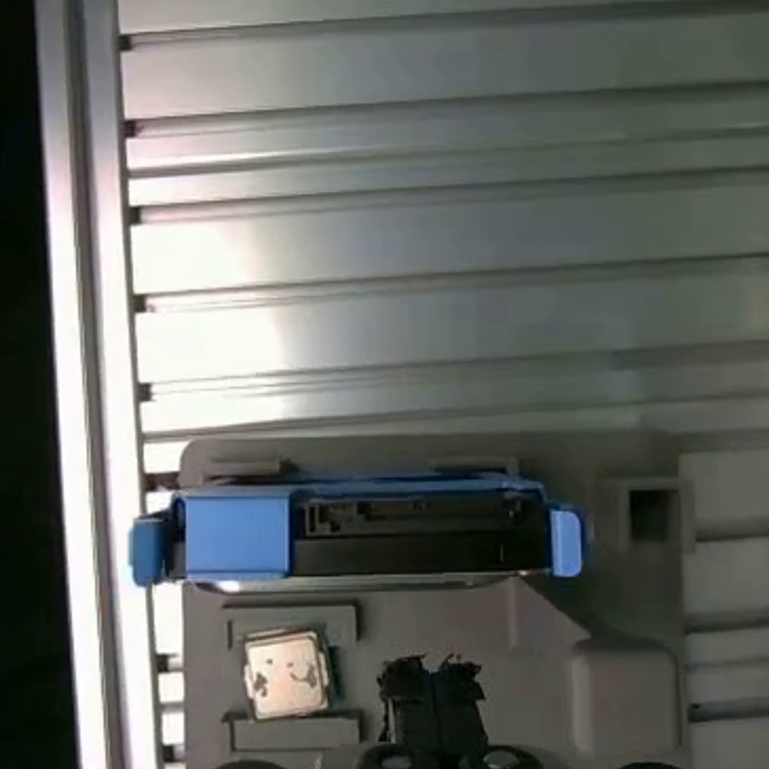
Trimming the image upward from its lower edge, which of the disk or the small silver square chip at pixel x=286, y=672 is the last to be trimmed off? the disk
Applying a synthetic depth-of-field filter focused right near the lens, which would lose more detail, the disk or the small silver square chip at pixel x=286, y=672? the small silver square chip
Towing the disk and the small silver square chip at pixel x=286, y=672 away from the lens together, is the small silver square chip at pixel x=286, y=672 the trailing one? no
